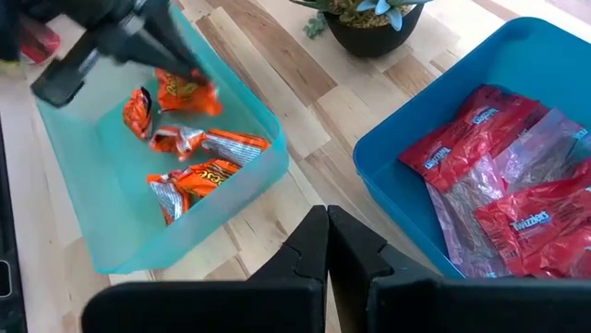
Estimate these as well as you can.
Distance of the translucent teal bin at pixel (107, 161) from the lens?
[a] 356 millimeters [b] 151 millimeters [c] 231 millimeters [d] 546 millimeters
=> [a] 356 millimeters
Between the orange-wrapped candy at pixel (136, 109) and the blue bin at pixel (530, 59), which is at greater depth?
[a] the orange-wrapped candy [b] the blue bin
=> [a] the orange-wrapped candy
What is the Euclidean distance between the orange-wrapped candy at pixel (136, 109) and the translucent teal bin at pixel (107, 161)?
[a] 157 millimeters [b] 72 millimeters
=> [b] 72 millimeters
